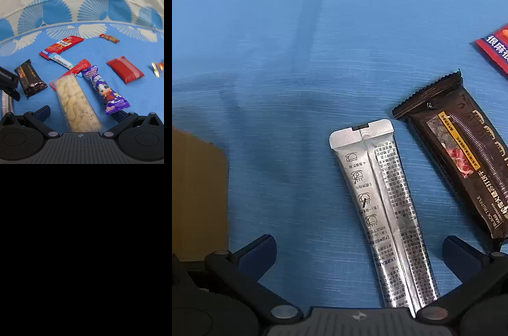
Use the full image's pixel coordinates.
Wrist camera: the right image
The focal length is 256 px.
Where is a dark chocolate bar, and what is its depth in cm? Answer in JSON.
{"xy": [470, 166], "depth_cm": 14.1}
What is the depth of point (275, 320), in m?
0.055
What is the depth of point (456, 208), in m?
0.147
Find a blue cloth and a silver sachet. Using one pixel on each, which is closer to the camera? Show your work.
Blue cloth: pixel (298, 66), depth ~ 16.8 cm
Silver sachet: pixel (384, 210), depth ~ 14.7 cm
Comparison: 14.7 < 16.8
Closer to the camera: silver sachet
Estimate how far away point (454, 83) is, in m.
0.152
